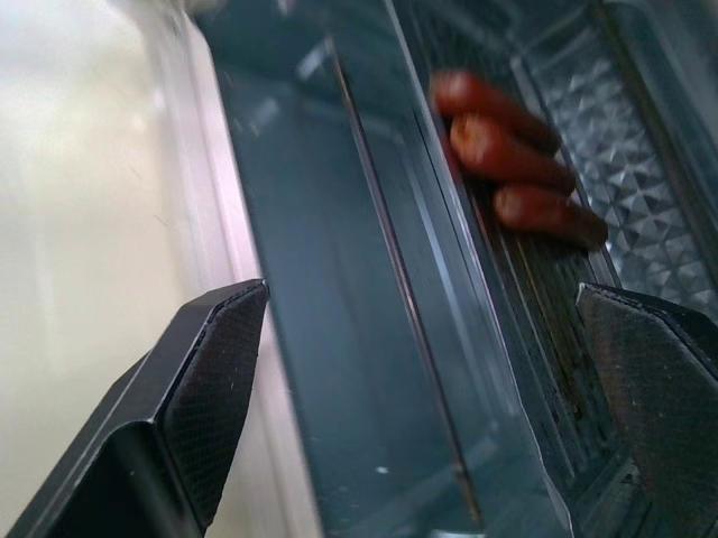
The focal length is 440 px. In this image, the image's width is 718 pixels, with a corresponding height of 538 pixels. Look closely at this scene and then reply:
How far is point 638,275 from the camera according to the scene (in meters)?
0.281

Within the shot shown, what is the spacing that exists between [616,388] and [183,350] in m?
0.080

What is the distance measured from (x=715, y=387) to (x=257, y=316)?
3.06 inches

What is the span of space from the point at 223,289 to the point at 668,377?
0.263 feet

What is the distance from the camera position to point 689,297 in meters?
0.262

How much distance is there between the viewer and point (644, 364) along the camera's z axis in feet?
0.251

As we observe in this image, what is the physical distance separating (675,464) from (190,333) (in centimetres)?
8.0

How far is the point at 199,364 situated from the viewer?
0.067m

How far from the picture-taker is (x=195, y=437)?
65 mm

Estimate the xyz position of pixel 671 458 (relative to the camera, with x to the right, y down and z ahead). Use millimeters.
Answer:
(51, 30, 70)

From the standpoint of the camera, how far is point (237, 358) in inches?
3.21

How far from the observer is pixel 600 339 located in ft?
0.300

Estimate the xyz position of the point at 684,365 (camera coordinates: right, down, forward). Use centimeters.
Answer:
(5.1, 1.5, 6.7)

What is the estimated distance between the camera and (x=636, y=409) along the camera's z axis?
79 millimetres

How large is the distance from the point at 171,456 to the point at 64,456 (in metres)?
0.013

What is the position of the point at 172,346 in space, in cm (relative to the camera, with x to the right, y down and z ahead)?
(-2.8, 1.2, 6.9)

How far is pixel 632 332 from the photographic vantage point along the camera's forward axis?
0.080 meters
